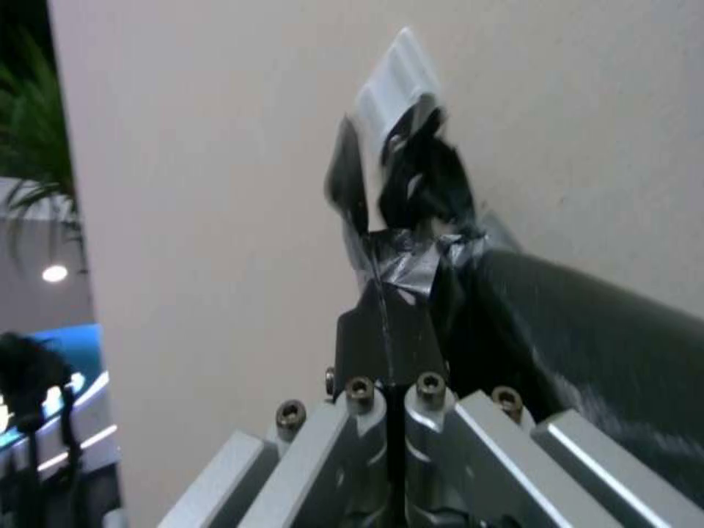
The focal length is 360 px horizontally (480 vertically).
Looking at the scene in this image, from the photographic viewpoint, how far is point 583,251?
13.4cm

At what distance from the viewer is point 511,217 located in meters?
0.153

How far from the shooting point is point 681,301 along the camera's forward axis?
0.380 ft

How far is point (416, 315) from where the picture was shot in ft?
0.393

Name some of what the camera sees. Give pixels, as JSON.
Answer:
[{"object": "hook", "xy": [397, 88]}, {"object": "trash bag", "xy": [400, 257]}]

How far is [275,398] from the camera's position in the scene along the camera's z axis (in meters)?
0.250
